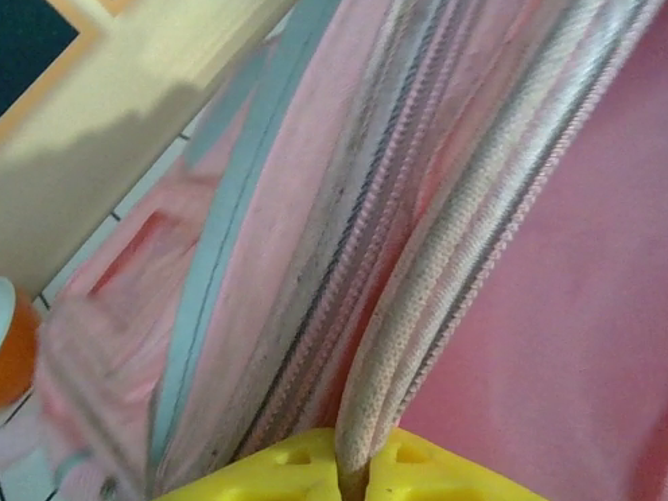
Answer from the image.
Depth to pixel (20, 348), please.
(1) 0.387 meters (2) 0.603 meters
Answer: 1
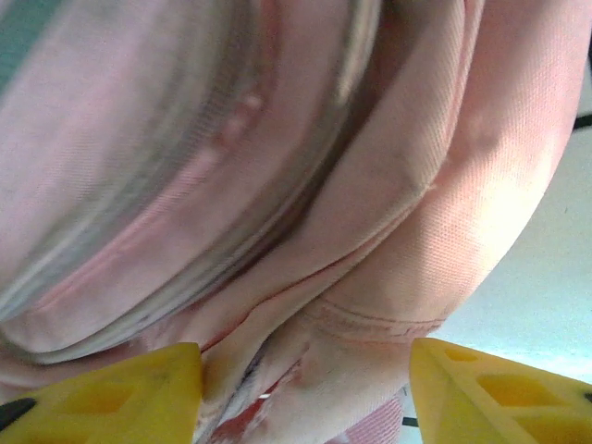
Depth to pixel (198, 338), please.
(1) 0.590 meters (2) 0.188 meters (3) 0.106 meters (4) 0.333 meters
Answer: 3
